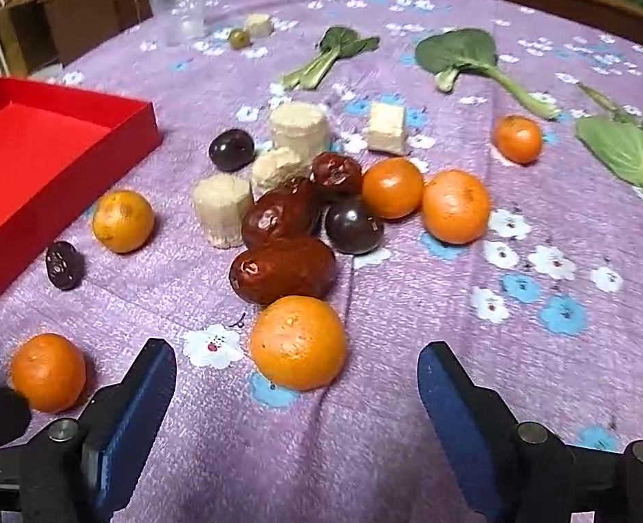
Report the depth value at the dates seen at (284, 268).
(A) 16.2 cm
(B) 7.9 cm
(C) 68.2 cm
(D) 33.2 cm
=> (A)
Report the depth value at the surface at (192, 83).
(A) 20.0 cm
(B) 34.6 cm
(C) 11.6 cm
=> (B)
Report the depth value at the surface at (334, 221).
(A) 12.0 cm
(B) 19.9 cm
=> (B)
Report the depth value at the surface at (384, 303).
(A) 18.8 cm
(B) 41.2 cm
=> (A)
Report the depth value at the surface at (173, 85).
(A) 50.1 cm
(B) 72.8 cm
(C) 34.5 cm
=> (C)
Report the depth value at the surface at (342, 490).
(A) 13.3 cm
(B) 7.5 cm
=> (A)
